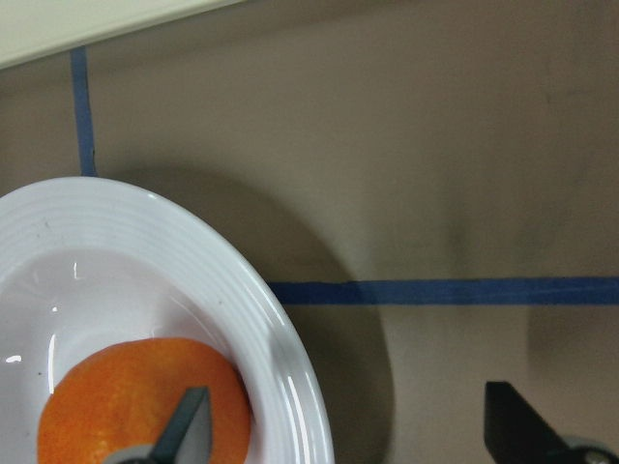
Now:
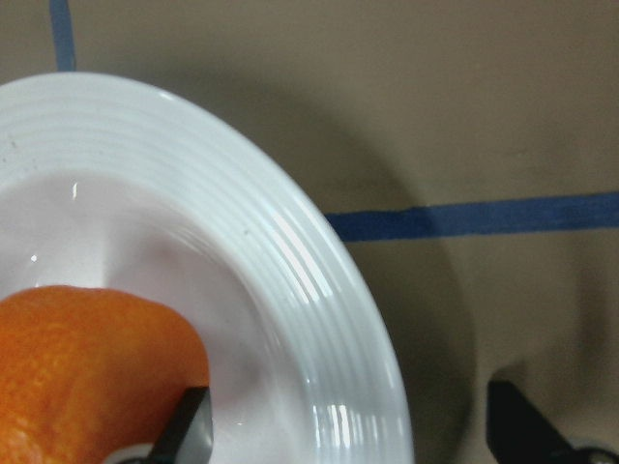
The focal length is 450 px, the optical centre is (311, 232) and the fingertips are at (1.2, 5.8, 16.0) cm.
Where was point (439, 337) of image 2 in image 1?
[368, 376]
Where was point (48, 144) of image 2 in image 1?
[73, 226]
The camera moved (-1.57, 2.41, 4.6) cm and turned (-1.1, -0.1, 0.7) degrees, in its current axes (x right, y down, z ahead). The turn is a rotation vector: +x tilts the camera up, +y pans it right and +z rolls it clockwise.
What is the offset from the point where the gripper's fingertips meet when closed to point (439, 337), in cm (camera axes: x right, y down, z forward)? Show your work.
In image 1: (368, 376)
Lens distortion: small
Corrected for the turn = (368, 376) rotated by (1.1, 0.1, -0.7) degrees = (370, 366)
Disparity in x = 370 - 439 = -69 px
Pixels from centre = 370 - 311 = 59 px
Depth = (focal length * move right - pixels from centre * move ahead) / disparity = (450 * (-1.57) - 59 * 4.6) / (-69) = (-706.5 - 271.4) / (-69) = -977.9 / (-69) = 14.2 cm
Right of the camera = (x - centre x) * depth / focal length = (439 - 311) * 14.2 / 450 = 4.0 cm
Down from the camera = (y - centre y) * depth / focal length = (337 - 232) * 14.2 / 450 = 3.3 cm
Offset = (right, down, depth) - fingertips = (4.0, 3.3, 14.2) - (1.2, 5.8, 16.0) = (2.8, -2.5, -1.8) cm
If I closed now, would that point be between the fingertips? no
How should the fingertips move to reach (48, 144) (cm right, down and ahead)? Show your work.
In image 1: (73, 226)
Lens distortion: small
Corrected for the turn = (73, 226) rotated by (1.1, 0.1, -0.7) degrees = (74, 220)
Disparity in y = 220 - 144 = 76 px
Pixels from centre = 220 - 232 = -12 px
Depth = (focal length * move down - pixels from centre * move ahead) / disparity = (450 * 2.41 - (-12) * 4.6) / 76 = (1084.5 - (-55.2)) / 76 = 1139.7 / 76 = 15.0 cm
Right of the camera = (x - centre x) * depth / focal length = (48 - 311) * 15.0 / 450 = -8.8 cm
Down from the camera = (y - centre y) * depth / focal length = (144 - 232) * 15.0 / 450 = -2.9 cm
Offset = (right, down, depth) - fingertips = (-8.8, -2.9, 15.0) - (1.2, 5.8, 16.0) = (-10.0, -8.7, -1.0) cm
If I closed now, would that point be between the fingertips? no
